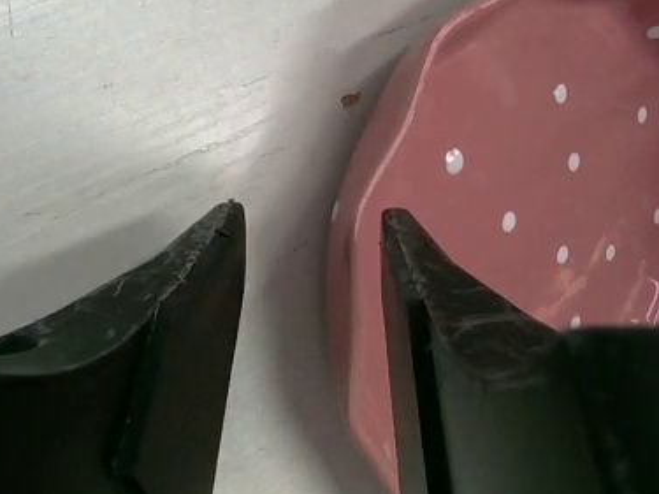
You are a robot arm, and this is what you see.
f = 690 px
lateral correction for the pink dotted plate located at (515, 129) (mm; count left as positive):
-61
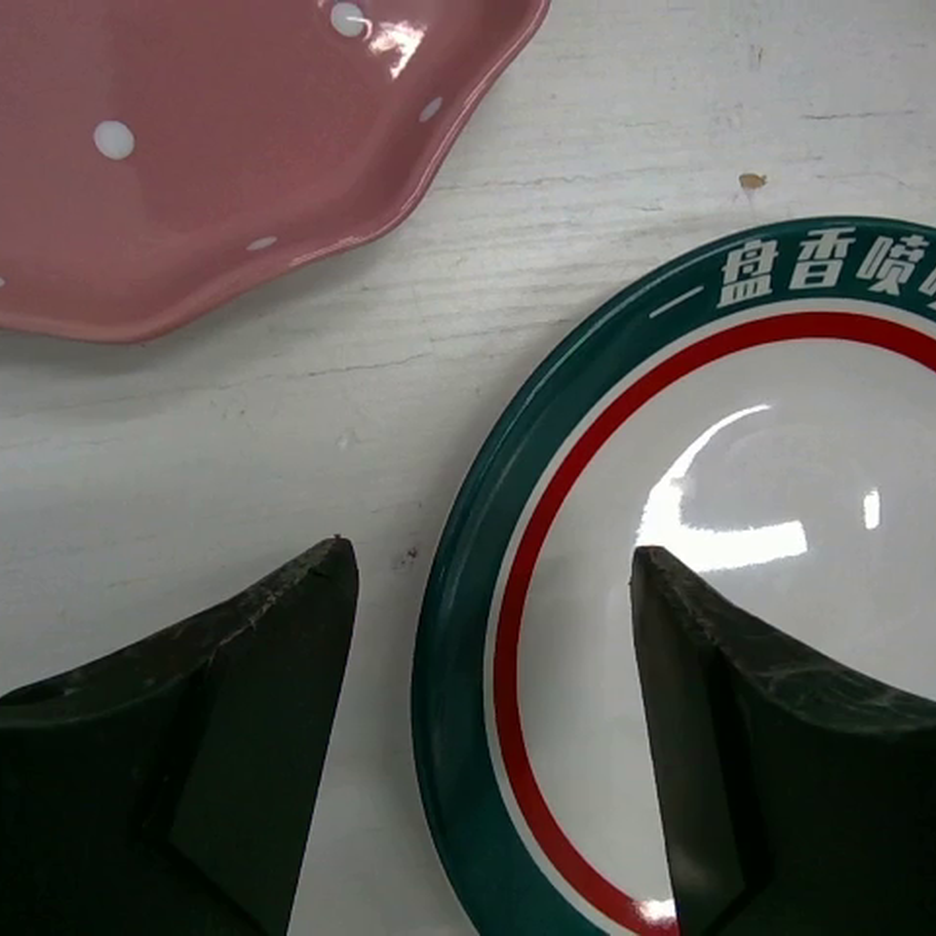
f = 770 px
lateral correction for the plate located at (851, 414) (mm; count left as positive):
-88
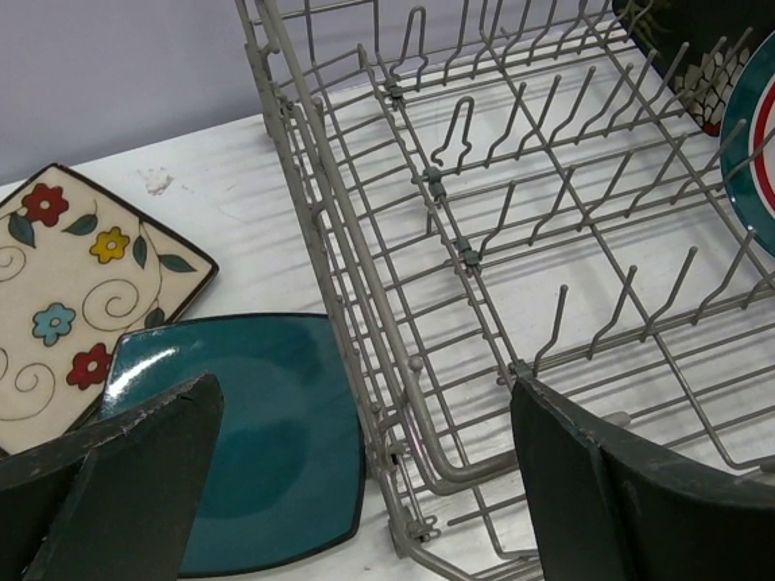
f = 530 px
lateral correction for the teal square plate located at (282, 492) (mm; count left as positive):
+64
